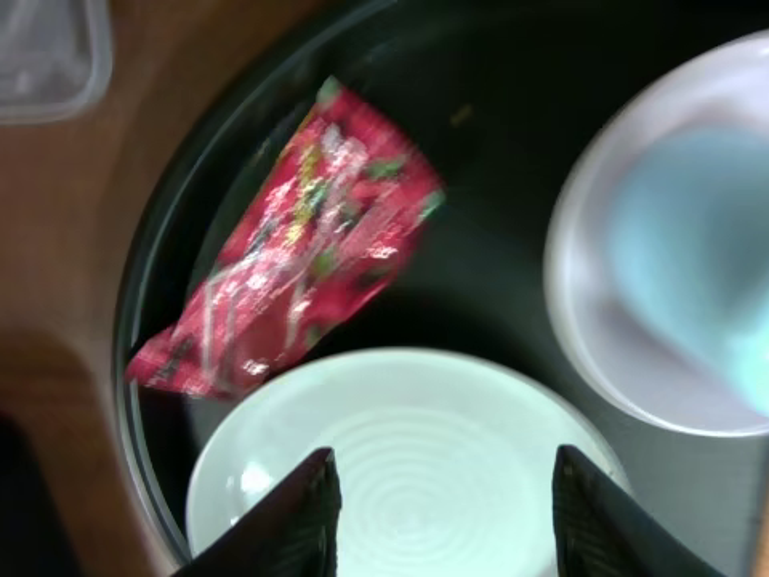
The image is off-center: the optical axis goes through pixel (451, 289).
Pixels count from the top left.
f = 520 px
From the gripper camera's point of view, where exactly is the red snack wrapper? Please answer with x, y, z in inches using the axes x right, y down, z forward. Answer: (-1.9, -0.6, 7.4)
